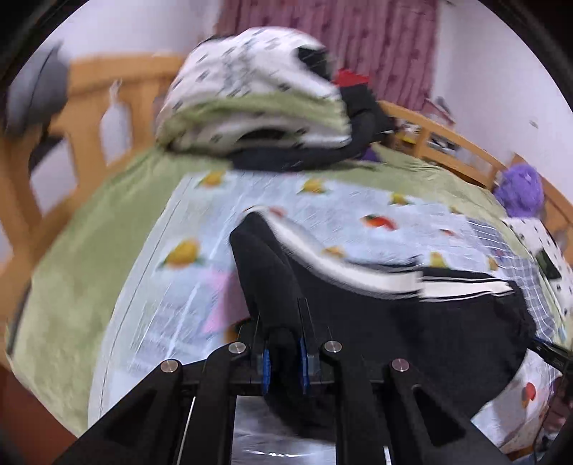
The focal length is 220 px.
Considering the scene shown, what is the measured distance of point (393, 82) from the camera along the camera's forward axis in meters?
1.64

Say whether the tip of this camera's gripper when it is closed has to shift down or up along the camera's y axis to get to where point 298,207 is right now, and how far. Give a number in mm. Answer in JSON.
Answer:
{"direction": "up", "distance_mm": 121}

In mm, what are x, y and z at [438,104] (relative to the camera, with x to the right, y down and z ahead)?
(1608, -1486, 1482)

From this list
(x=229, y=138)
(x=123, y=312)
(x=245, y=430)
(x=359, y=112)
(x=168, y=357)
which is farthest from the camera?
(x=359, y=112)

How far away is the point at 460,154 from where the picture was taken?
5.012 ft

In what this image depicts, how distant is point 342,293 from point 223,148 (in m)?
0.55

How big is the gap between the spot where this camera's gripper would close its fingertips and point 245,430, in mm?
150

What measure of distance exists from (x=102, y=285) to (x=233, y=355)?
0.31 meters

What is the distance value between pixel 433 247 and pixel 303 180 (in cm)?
35.5

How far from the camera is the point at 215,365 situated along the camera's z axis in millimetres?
70

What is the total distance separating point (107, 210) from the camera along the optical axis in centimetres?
38.7

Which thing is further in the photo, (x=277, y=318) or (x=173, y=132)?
(x=173, y=132)

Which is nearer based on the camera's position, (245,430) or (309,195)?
(245,430)

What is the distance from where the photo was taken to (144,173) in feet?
1.73

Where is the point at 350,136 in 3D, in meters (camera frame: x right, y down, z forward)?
(0.219, -0.362, 0.625)

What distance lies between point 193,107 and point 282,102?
0.27 m

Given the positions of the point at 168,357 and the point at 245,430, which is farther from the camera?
the point at 168,357

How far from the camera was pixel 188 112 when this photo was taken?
20.74 inches

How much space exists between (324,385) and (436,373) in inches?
10.06

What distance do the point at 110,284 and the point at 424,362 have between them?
0.46 m

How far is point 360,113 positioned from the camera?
0.67 metres

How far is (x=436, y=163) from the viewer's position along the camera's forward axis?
3.158ft

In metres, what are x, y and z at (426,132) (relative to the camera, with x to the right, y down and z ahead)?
(0.740, -0.600, 0.849)

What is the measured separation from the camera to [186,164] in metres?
0.58

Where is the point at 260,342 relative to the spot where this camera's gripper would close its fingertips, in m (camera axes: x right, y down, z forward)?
(-0.009, 0.005, -0.043)

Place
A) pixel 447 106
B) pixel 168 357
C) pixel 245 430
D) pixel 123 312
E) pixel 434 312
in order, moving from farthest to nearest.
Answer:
pixel 447 106 → pixel 434 312 → pixel 123 312 → pixel 168 357 → pixel 245 430

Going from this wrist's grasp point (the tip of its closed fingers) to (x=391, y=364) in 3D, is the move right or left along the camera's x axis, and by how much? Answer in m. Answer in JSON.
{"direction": "right", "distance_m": 0.040}
